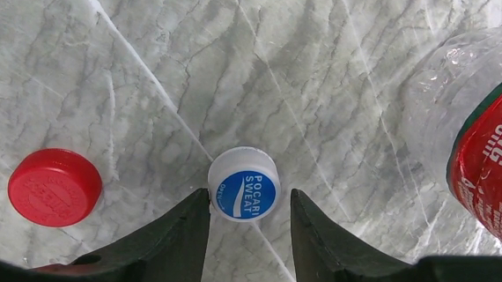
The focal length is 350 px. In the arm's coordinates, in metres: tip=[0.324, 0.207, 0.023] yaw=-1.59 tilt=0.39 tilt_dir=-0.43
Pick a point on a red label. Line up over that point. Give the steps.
Red label: pixel (491, 166)
Where the gripper would land: (247, 195)
Gap right in the picture ≈ 0.061 m
Gap up in the picture ≈ 0.040 m
Picture right, in the arm's axes = (cos(yaw), sin(yaw)) = (cos(-1.59), sin(-1.59)) = (-0.019, -1.000)
Picture up, in the arm's axes = (-sin(yaw), cos(yaw)) = (1.000, -0.019)
Move = gap right × picture right + gap up × picture up = 0.061 × (-0.019, -1.000) + 0.040 × (1.000, -0.019) = (0.039, -0.062) m
Goal = tip + move = (0.324, 0.207) + (0.039, -0.062) = (0.363, 0.145) m
Length of the move = √(0.039² + (-0.062)²) = 0.073 m
Lined up already (within 0.02 m)? 0.073 ≥ 0.02, so no
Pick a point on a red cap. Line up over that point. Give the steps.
Red cap: pixel (55, 187)
Where the gripper would land: (247, 195)
Gap right in the picture ≈ -0.074 m
Gap up in the picture ≈ 0.014 m
Picture right, in the arm's axes = (cos(yaw), sin(yaw)) = (cos(-1.59), sin(-1.59)) = (-0.019, -1.000)
Picture up, in the arm's axes = (-sin(yaw), cos(yaw)) = (1.000, -0.019)
Move = gap right × picture right + gap up × picture up = -0.074 × (-0.019, -1.000) + 0.014 × (1.000, -0.019) = (0.015, 0.074) m
Goal = tip + move = (0.324, 0.207) + (0.015, 0.074) = (0.339, 0.281) m
Length of the move = √(0.015² + 0.074²) = 0.076 m
Lined up already (within 0.02 m)? 0.076 ≥ 0.02, so no
